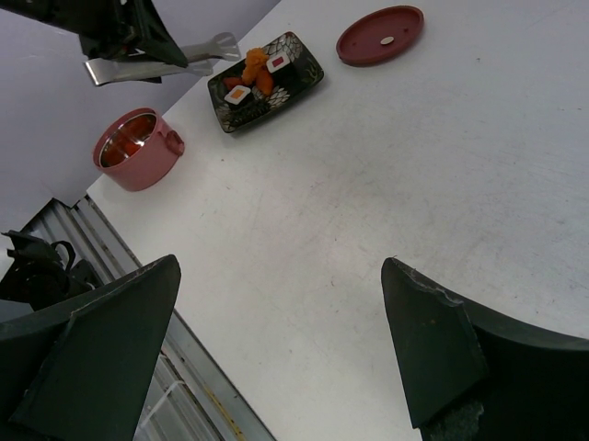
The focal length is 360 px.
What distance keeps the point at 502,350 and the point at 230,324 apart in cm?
40.0

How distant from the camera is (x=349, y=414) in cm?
33.7

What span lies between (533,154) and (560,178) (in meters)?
0.041

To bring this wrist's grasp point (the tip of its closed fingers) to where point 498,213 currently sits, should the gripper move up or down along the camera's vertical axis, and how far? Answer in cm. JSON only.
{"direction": "up", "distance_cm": 3.0}

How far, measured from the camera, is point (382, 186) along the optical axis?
17.82 inches

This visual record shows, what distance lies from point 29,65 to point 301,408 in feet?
2.299

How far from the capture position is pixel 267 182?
0.535 m

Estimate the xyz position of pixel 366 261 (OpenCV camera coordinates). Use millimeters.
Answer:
(82, 40, 410)

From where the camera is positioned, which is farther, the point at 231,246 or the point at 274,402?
the point at 231,246

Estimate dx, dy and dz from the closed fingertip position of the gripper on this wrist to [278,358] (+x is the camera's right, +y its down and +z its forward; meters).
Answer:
(-0.012, 0.129, 0.243)

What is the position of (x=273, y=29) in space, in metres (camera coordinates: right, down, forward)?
(-0.044, -0.417, 0.760)

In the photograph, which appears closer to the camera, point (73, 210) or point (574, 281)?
point (574, 281)

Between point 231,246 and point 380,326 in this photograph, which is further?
point 231,246

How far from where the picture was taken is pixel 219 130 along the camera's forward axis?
651mm

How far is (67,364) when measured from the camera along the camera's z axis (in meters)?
0.077

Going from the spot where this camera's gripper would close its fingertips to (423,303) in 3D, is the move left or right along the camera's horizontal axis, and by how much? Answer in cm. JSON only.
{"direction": "right", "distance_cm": 4.4}

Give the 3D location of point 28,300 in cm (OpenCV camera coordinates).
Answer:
(-33.0, 9.3, 44.1)

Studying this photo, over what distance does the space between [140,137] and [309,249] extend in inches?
17.32

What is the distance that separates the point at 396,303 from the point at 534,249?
291 mm

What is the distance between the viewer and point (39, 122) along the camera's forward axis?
0.660 meters

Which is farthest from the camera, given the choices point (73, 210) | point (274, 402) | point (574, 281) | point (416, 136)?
point (73, 210)

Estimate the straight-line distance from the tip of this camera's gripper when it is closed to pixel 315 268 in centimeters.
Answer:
28.5

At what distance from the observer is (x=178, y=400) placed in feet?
1.364

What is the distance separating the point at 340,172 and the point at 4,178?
628 mm

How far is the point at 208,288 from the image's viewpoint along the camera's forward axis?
47.9cm

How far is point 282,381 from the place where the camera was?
37.7cm

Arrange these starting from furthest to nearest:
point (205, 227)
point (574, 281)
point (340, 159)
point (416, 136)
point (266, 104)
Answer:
point (266, 104), point (205, 227), point (340, 159), point (416, 136), point (574, 281)
